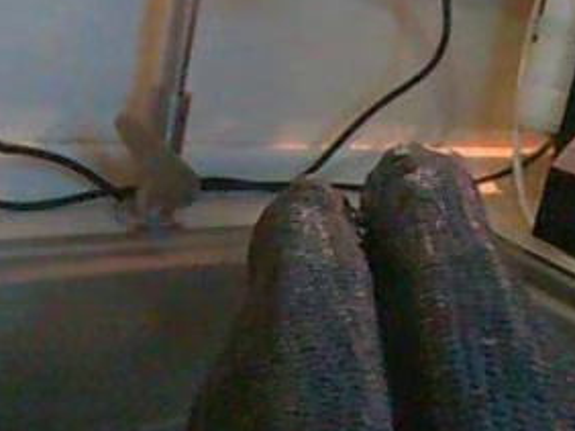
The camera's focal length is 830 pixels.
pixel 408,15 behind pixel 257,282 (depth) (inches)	23
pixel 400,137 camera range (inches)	28
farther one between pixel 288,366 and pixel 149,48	pixel 149,48
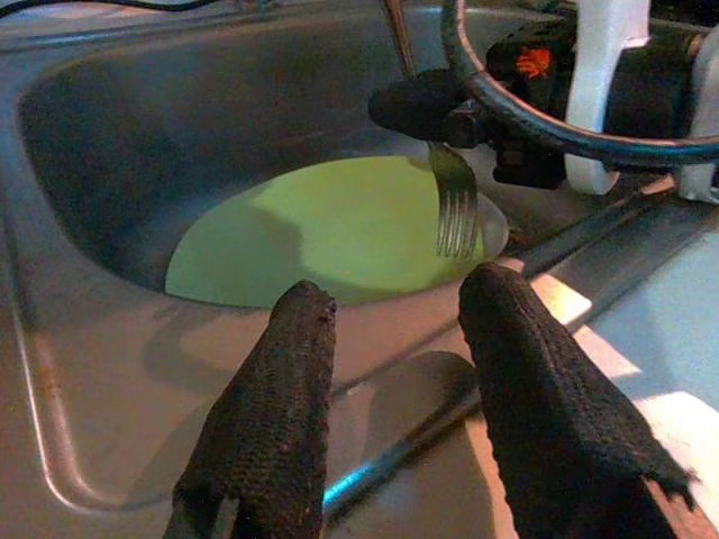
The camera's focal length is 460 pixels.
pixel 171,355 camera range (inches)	5
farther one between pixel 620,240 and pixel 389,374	pixel 620,240
